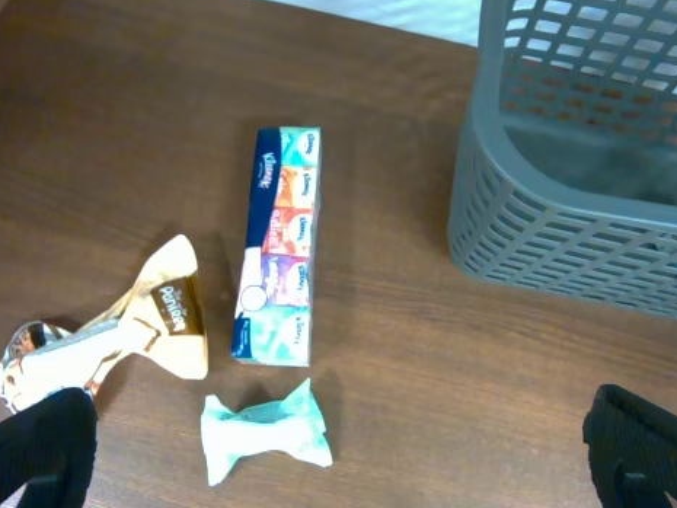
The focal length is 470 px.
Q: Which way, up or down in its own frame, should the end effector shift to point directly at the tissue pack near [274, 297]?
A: down
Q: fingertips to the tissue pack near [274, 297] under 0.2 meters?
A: no
